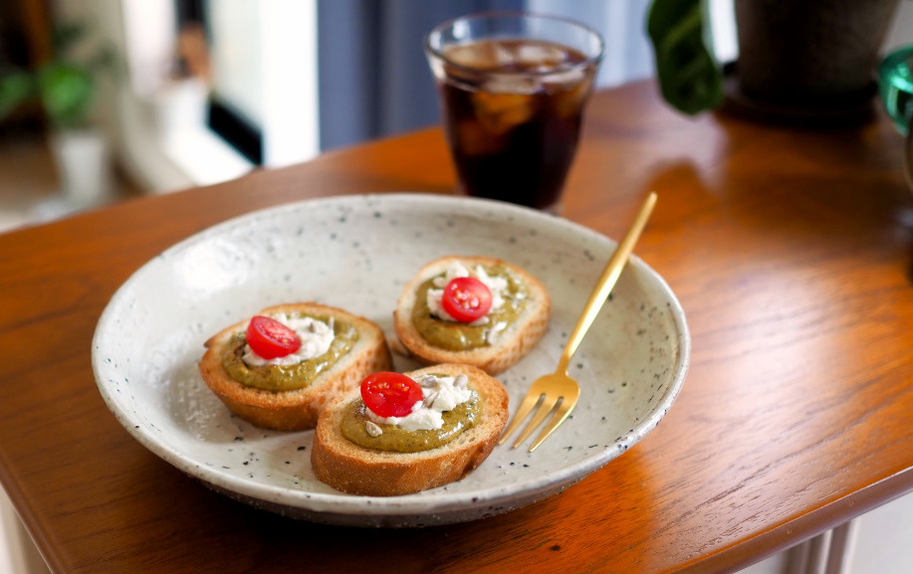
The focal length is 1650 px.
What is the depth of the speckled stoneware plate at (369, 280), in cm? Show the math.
Edges: (91, 359), (689, 359)
True size ~ 23.1 cm
Size in pixels = 689 - 91 = 598 px
Distance from the camera = focal length * true size / size in pixels = 1650 * 23.1 / 598 = 63.7 cm
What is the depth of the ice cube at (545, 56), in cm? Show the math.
Edges: (517, 53), (569, 55)
True size ~ 2.3 cm
Size in pixels = sqrt((569 - 517)**2 + (55 - 53)**2) = 52 px
Distance from the camera = focal length * true size / size in pixels = 1650 * 2.3 / 52 = 73.0 cm
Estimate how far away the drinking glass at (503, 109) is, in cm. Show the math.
Edges: (516, 12), (516, 204)
True size ~ 8.5 cm
Size in pixels = 204 - 12 = 192 px
Distance from the camera = focal length * true size / size in pixels = 1650 * 8.5 / 192 = 73.0 cm
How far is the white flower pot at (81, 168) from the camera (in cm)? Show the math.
Edges: (81, 129), (81, 208)
True size ~ 9.1 cm
Size in pixels = 208 - 129 = 79 px
Distance from the camera = focal length * true size / size in pixels = 1650 * 9.1 / 79 = 190.1 cm
